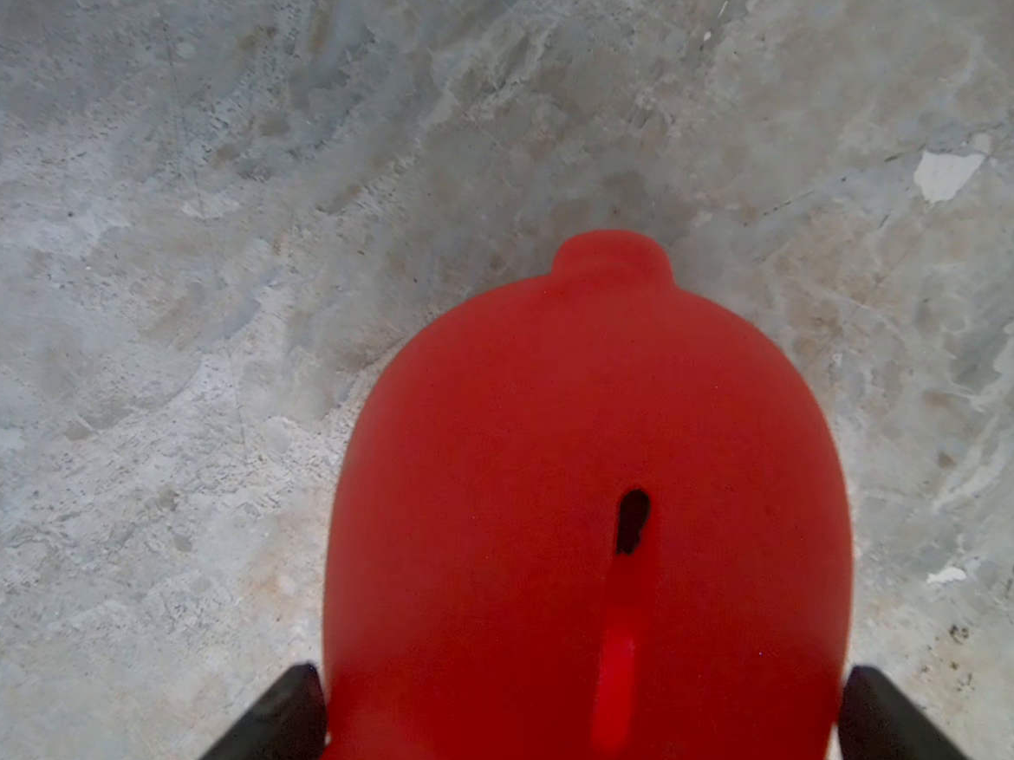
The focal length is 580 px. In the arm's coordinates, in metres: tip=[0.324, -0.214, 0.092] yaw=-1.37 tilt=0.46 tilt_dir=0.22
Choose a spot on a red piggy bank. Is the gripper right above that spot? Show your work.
Red piggy bank: at (590, 474)
Spot straight below the gripper: (574, 686)
Gap right in the picture ≈ 0.003 m
Gap up in the picture ≈ 0.034 m
Picture right, in the arm's axes = (cos(yaw), sin(yaw)) = (cos(-1.37), sin(-1.37)) = (0.199, -0.980)
Picture up, in the arm's axes = (-sin(yaw), cos(yaw)) = (0.980, 0.199)
Move = gap right * picture right + gap up * picture up = 0.003 * (0.199, -0.980) + 0.034 * (0.980, 0.199) = (0.034, 0.004) m
Target = tip + move = (0.324, -0.214) + (0.034, 0.004) = (0.358, -0.210) m
Distance to move = sqrt(0.034^2 + 0.004^2) = 0.034 m
Lined up (within 0.02 m)? 0.034 >= 0.02, so no
